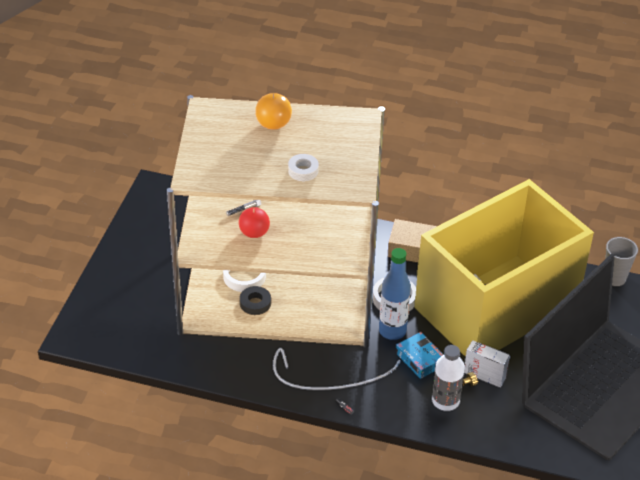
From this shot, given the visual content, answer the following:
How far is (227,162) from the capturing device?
2834 mm

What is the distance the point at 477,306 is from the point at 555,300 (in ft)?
0.807

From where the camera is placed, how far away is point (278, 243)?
9.713 ft

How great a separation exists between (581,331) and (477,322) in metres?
0.236

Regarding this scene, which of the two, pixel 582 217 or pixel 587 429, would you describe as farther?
pixel 582 217

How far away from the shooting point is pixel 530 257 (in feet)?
10.506

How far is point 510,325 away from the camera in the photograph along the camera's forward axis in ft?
9.887

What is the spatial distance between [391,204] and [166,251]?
128.0 centimetres

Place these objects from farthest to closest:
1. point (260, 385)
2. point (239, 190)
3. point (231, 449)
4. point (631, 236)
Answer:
point (631, 236) > point (231, 449) > point (260, 385) > point (239, 190)

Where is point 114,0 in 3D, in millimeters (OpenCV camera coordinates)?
(-729, -850, 5106)

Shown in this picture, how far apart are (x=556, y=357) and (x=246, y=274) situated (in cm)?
70.4

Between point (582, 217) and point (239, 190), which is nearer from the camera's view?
point (239, 190)

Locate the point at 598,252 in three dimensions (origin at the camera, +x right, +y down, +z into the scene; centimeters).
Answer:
(82.3, 3.7, 424.9)

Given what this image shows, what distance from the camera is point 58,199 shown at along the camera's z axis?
4366 millimetres

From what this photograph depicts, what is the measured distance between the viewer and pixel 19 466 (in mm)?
3658

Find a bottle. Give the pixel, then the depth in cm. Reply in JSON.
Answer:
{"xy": [448, 379], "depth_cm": 286.0}

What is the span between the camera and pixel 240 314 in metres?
3.090

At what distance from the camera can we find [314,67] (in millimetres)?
4854
